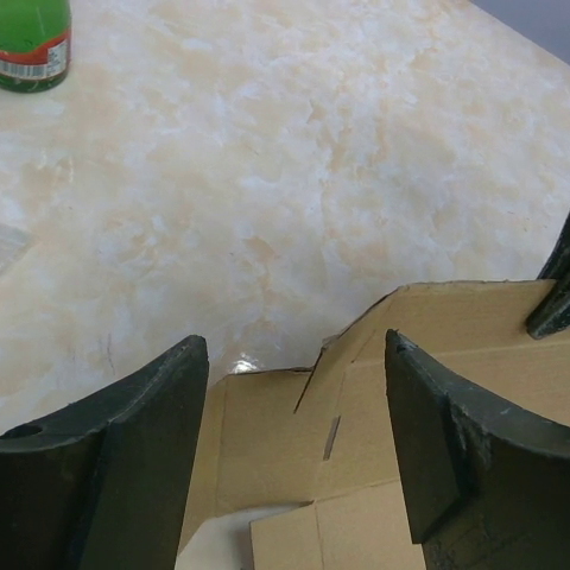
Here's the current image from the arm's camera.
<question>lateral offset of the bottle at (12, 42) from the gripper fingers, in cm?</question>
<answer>16.4 cm left</answer>
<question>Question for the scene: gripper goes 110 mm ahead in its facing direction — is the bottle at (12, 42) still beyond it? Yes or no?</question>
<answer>yes</answer>
